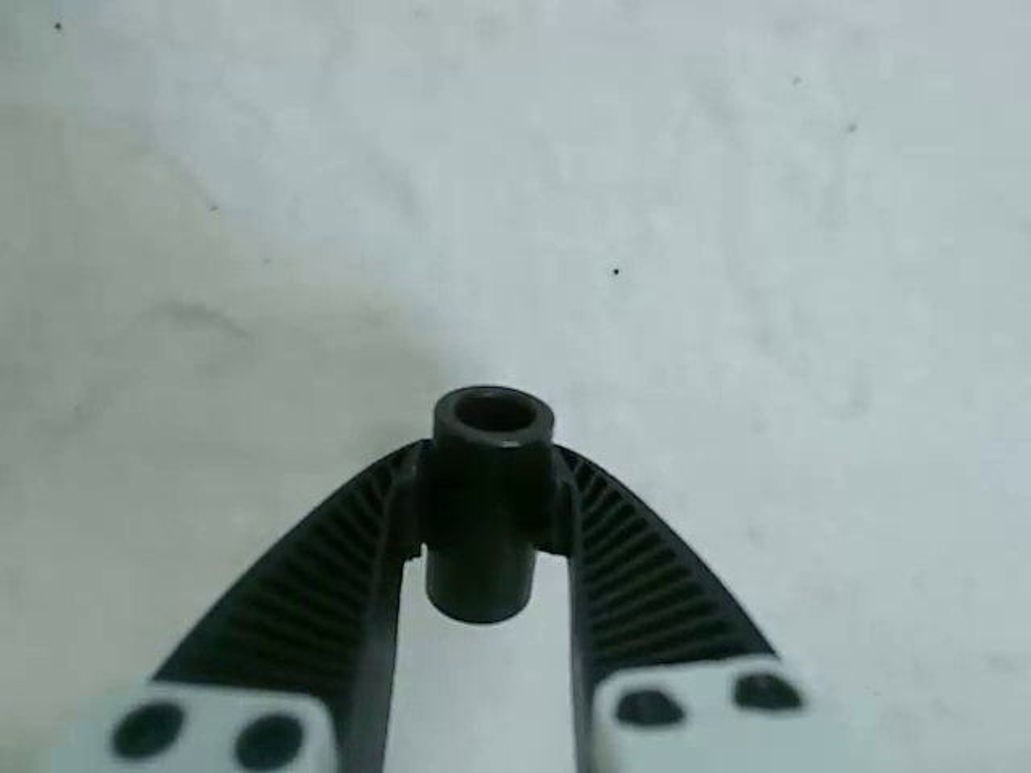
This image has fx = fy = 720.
Tell me the actual length of the black sleeve near (482, 530). Report lengths in mm.
Answer:
approximately 42 millimetres
Checking: how far is the black sleeve near (482, 530) from my camera right now in mm?
Answer:
approximately 120 millimetres
What's the actual width across the black sleeve near (482, 530) in mm?
Answer:
approximately 23 millimetres
